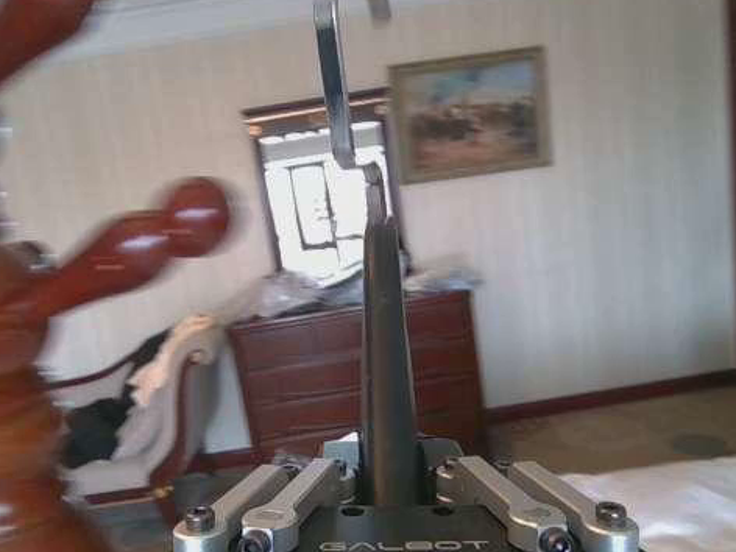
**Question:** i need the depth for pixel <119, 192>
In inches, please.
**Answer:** Maybe 128.2 inches.

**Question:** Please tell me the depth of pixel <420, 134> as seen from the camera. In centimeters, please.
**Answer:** Somewhere near 329.9 centimeters.

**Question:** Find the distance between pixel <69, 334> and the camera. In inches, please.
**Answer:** Depth: 130.6 inches.

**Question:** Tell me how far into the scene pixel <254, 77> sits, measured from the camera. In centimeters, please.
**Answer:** It's about 322.9 centimeters away.

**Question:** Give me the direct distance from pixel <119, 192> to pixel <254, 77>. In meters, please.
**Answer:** 0.941 meters or so.

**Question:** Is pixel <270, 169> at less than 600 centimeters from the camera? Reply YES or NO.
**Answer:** YES

